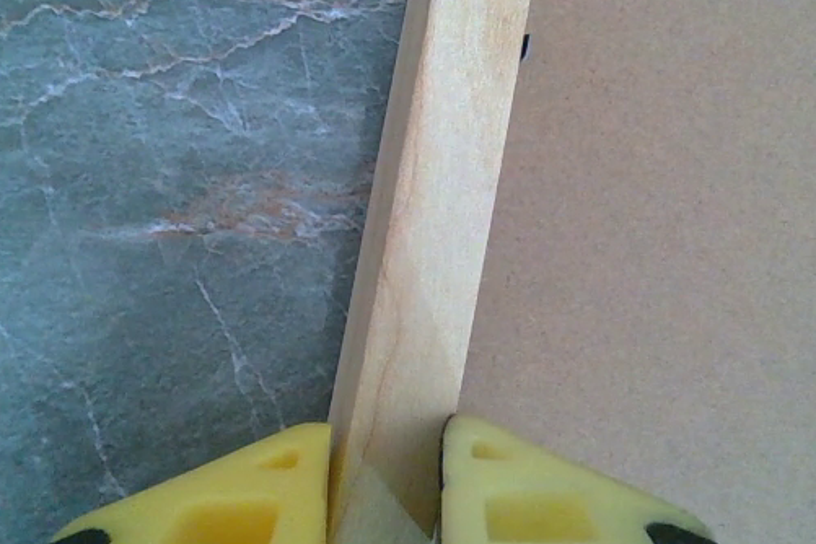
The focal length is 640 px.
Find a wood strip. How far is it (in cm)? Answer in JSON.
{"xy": [404, 347], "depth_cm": 8.8}
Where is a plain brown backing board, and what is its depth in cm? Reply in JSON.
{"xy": [694, 318], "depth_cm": 11.5}
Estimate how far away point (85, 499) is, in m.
0.092
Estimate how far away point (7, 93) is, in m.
0.089
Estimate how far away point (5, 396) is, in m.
0.089
